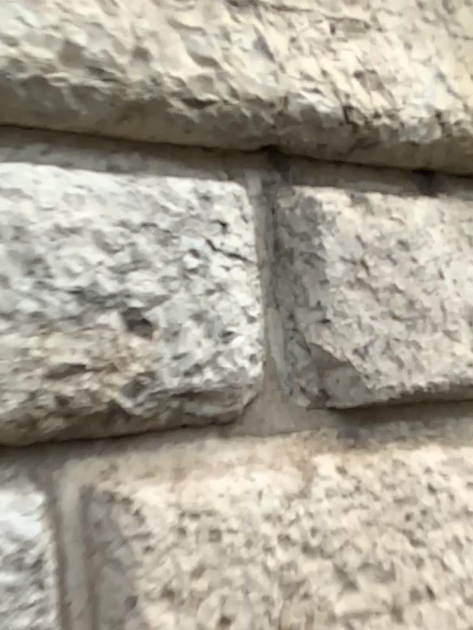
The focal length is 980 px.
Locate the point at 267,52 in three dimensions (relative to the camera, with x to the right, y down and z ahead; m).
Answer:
(0.05, -0.39, 1.50)

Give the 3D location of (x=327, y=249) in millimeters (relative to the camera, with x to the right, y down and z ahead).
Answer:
(139, -98, 1503)

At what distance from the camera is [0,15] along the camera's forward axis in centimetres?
126

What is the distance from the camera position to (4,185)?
1217mm

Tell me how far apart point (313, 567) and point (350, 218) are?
54cm

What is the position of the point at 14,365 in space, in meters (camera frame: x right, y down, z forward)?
(-0.27, 0.06, 1.17)

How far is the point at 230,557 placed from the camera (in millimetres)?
1272

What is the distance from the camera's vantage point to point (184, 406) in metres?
1.35

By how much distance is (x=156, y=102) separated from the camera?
4.58 ft

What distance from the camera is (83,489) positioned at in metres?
1.24

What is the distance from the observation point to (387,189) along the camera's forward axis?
1.71 m

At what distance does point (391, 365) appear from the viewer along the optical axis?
1.55 m

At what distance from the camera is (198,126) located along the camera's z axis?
4.75ft
